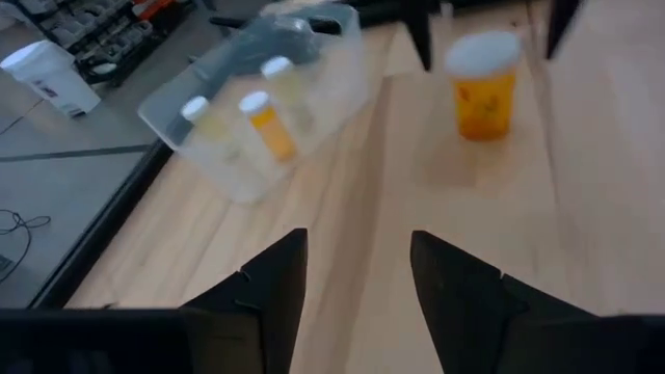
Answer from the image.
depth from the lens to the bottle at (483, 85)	0.22 metres
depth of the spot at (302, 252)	0.09 metres
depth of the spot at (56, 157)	2.75 metres
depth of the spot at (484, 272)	0.07 metres
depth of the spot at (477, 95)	0.22 metres
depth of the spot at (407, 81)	0.34 metres
